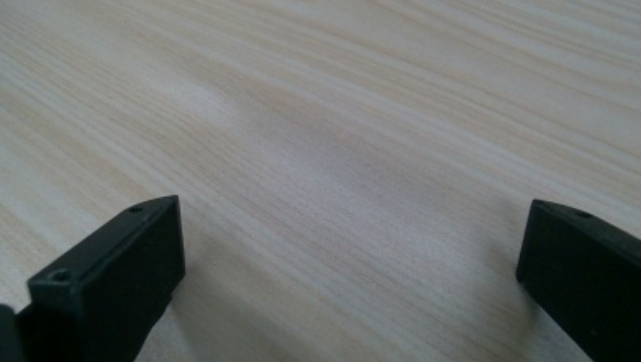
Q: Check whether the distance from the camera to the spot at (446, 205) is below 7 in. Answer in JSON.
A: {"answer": true}
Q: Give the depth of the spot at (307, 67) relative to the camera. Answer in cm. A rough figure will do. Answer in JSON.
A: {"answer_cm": 13}
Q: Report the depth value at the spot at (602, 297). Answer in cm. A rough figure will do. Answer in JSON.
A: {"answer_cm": 6}
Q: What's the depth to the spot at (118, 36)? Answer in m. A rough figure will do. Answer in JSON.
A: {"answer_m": 0.14}
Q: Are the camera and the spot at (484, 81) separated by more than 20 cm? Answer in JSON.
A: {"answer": false}
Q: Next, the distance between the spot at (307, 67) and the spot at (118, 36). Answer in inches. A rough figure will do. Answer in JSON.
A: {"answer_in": 3}
